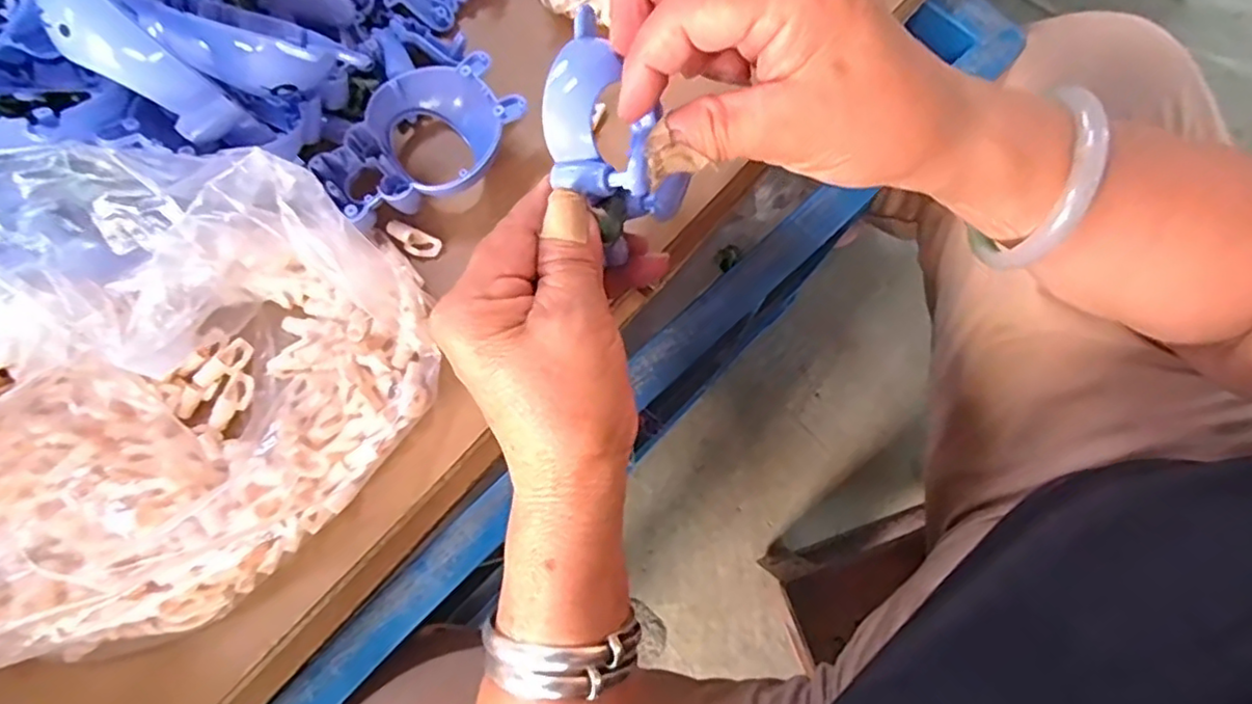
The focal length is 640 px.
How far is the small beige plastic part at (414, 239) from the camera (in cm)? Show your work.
Opposite edges: (385, 227), (439, 253)
Actual span ≈ 2.7 cm
Span in pixels = sqrt((439 - 385)^2 + (253 - 227)^2) = 60 px
Distance = focal length * actual span / span in pixels = 640 * 2.7 / 60 = 28.8 cm
